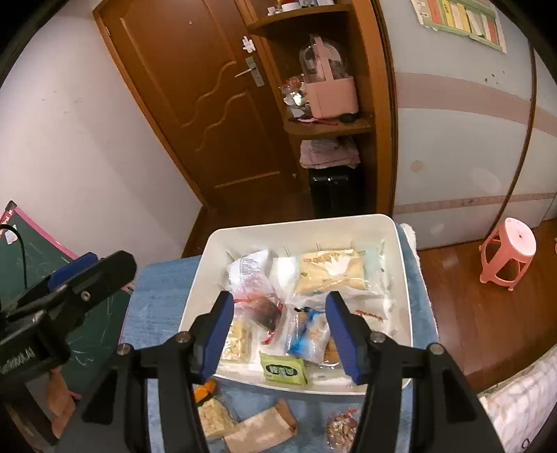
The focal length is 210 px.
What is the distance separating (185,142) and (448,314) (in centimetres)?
184.8

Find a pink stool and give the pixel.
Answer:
[508, 251]

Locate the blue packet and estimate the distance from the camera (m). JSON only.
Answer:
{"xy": [306, 335], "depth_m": 0.248}

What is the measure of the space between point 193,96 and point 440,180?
1.339 m

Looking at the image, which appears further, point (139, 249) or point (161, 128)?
point (161, 128)

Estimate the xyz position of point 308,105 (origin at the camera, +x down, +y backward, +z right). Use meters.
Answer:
(-0.537, -0.731, 0.117)

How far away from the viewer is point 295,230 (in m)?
0.346

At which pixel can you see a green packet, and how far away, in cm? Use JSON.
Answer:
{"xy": [284, 371], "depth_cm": 23.4}

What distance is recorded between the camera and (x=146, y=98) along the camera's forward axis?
0.948 m

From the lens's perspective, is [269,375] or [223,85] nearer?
[269,375]

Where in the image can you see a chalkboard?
[35, 251]

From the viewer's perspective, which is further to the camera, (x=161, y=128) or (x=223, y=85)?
(x=161, y=128)

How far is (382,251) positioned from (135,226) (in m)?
1.212

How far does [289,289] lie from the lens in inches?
13.94

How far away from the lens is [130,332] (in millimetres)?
391

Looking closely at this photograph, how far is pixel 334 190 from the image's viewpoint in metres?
0.986

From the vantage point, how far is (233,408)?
0.820 ft

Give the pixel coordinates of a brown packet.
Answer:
(265, 429)

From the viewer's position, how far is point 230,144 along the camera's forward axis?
1264mm

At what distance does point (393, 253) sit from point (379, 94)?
17.45 inches

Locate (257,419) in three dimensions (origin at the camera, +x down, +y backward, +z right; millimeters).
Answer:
(256, -223, -31)

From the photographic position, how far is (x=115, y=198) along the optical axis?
87.9 centimetres
